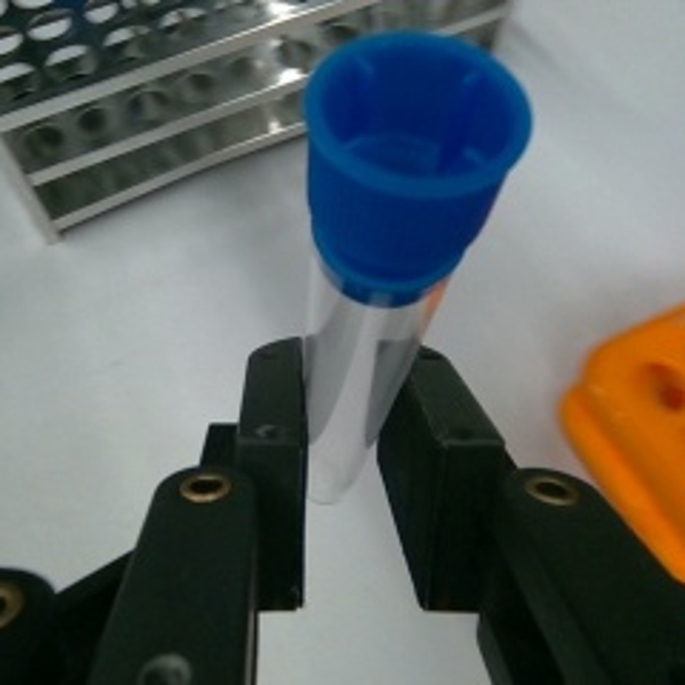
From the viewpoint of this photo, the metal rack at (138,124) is 0.259 meters away.
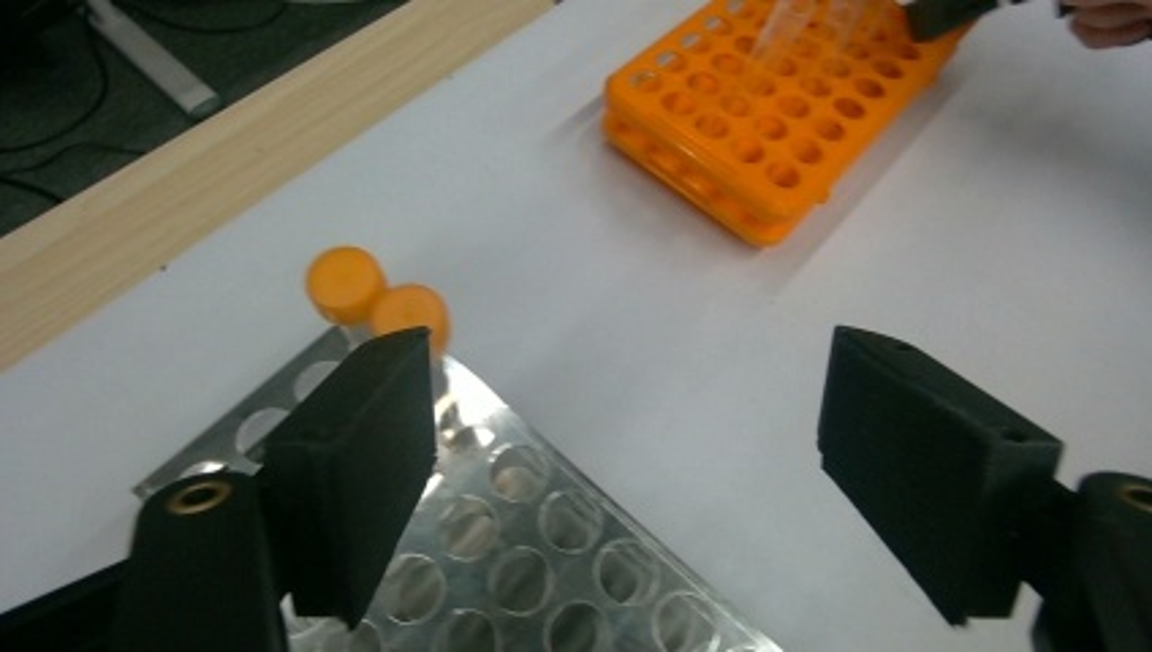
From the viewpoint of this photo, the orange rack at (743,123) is 0.305 meters away.
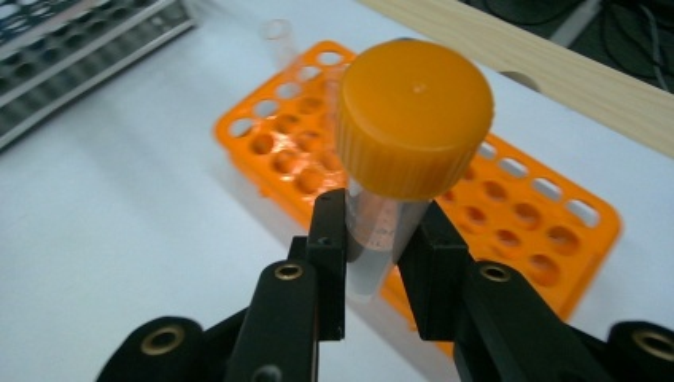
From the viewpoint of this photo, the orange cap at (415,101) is 0.047 meters away.
